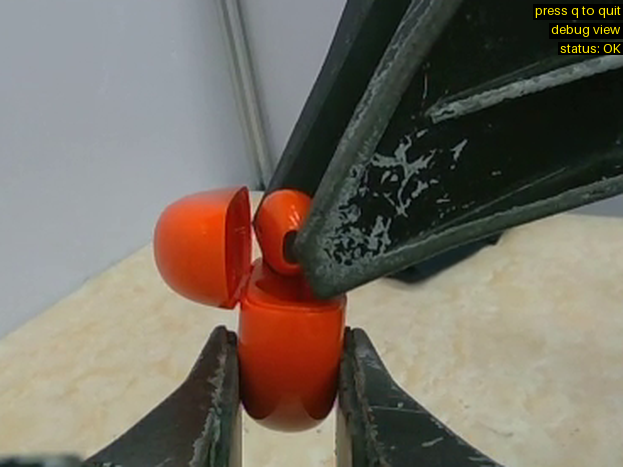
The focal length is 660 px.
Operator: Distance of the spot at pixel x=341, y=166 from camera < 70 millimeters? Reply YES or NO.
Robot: NO.
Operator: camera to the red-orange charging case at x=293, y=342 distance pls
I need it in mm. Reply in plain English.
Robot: It's 116 millimeters away.
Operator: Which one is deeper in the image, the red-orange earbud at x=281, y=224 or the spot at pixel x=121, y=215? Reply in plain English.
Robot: The spot at pixel x=121, y=215 is the more distant one.
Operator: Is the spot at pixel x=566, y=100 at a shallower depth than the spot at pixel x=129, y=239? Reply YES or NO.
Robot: YES.
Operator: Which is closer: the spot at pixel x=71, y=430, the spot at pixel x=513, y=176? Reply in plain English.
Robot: It's the spot at pixel x=513, y=176.
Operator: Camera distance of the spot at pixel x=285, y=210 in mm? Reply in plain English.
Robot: Its depth is about 119 millimeters.
